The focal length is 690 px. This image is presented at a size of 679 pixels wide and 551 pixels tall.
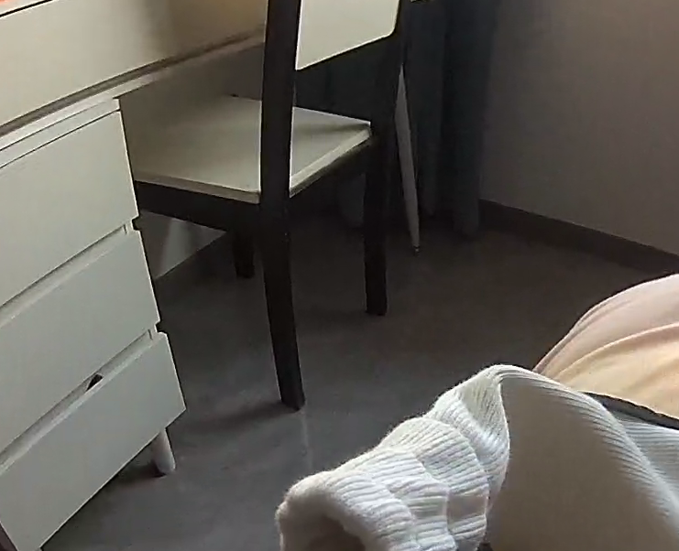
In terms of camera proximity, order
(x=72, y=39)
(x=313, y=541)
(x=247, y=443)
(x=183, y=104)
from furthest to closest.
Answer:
(x=183, y=104), (x=247, y=443), (x=72, y=39), (x=313, y=541)

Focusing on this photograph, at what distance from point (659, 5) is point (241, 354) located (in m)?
1.10

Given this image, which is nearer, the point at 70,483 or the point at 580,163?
the point at 70,483

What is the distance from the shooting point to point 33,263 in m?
0.73

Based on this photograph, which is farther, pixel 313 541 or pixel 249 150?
pixel 249 150

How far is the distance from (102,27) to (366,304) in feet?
2.69

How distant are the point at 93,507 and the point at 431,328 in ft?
2.37

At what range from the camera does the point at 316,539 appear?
3.91 inches

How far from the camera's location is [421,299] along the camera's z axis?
1418mm

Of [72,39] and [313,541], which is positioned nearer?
[313,541]

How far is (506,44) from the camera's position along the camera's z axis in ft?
4.75

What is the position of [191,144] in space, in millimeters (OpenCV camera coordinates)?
(-258, -233, 1151)

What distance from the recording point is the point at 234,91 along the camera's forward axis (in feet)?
4.48

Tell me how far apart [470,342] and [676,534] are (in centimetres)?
117.3

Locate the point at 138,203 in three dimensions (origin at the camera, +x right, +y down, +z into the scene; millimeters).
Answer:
(-338, -128, 1113)

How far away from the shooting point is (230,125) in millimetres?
1196

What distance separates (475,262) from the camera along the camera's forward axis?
1520mm

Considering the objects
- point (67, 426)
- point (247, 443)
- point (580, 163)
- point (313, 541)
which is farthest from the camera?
point (580, 163)

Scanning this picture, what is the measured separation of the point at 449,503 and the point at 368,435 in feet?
3.36

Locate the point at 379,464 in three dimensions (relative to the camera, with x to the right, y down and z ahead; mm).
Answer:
(6, 31, 108)

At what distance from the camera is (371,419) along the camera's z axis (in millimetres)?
1133

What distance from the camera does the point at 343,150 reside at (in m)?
1.11

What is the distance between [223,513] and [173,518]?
0.260 feet
